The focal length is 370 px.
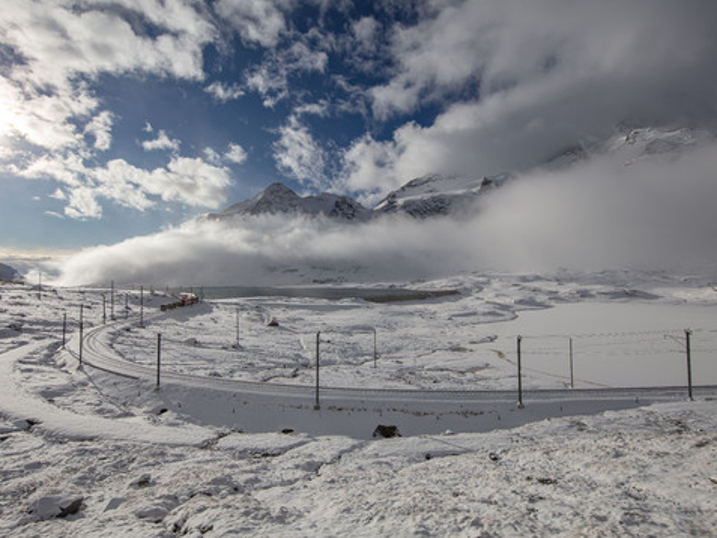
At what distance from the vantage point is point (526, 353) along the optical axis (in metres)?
54.1

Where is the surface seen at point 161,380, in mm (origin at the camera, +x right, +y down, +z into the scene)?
(-17459, 10123, 32085)

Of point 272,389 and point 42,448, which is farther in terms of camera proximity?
point 272,389

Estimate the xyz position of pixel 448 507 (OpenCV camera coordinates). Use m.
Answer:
(2.37, 6.37, 9.71)

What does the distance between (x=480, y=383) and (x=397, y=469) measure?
85.1ft

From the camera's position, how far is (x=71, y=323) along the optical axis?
68941 mm

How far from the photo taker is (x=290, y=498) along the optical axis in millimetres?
11328

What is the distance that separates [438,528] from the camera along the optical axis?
27.9 feet

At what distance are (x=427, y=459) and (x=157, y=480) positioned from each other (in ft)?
35.4

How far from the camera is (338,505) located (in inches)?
404

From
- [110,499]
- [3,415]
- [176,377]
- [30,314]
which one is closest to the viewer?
[110,499]

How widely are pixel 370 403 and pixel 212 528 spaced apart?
20.5m

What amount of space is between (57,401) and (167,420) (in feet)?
27.0

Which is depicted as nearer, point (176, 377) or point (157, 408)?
point (157, 408)

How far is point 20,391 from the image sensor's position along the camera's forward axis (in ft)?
85.9

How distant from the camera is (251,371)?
42.4 metres

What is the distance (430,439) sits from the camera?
59.7ft

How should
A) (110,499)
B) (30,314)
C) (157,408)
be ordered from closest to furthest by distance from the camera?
(110,499) < (157,408) < (30,314)

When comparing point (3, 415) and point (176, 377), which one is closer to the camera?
point (3, 415)

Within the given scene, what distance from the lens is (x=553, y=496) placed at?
10.4 metres

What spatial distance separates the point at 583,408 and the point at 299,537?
91.3ft

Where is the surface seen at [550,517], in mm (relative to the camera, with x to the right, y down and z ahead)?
(4680, 6127, 8997)

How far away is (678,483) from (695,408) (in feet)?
55.7
